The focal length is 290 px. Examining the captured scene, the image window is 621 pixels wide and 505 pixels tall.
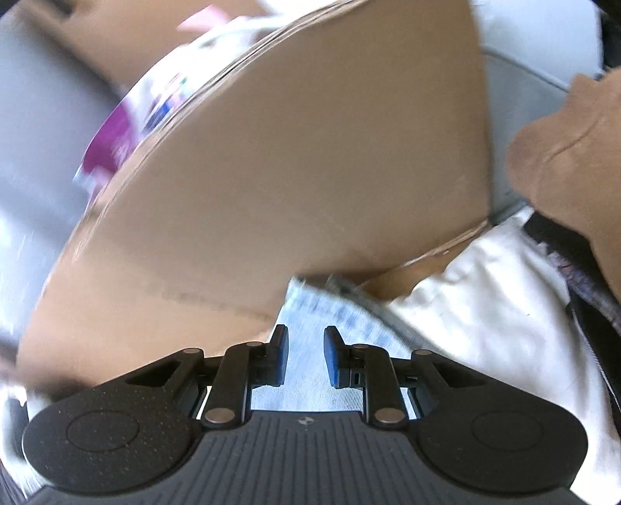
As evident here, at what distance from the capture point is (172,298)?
20.1cm

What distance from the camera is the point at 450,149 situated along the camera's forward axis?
0.445 feet

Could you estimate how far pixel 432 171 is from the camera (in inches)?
5.86

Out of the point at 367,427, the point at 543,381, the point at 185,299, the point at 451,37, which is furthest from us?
the point at 185,299

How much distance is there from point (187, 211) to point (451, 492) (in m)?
0.147

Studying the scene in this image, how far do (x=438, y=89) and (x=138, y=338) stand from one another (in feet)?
1.058

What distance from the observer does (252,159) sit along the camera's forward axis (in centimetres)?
11.6

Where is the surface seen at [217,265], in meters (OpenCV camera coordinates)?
(-0.060, -0.001, 0.178)

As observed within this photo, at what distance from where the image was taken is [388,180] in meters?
0.148

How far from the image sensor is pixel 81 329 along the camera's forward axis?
0.232 metres

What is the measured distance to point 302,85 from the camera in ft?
0.300

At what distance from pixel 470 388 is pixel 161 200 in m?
0.143

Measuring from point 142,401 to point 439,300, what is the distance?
0.199 meters

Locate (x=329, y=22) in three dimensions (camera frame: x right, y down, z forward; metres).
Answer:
(0.006, -0.081, 0.071)

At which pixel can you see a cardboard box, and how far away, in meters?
(310, 175), 0.133 meters

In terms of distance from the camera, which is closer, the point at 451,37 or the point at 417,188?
the point at 451,37

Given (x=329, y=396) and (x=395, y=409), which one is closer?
(x=395, y=409)

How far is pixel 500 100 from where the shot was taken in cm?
12.3
